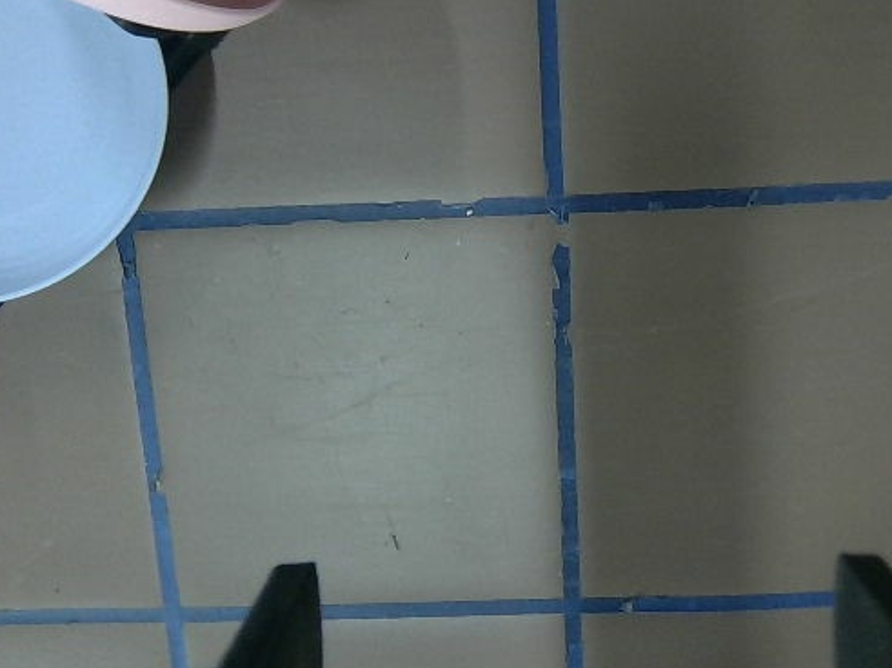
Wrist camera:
Estimate how much forward motion is left before the fingertips draw level with the plate at [40, 97].
Answer:
0.284m
how to center the jaws on the plate at [40, 97]? left or right, up or down, how much
Answer:
0.252m to the left, then 0.119m up
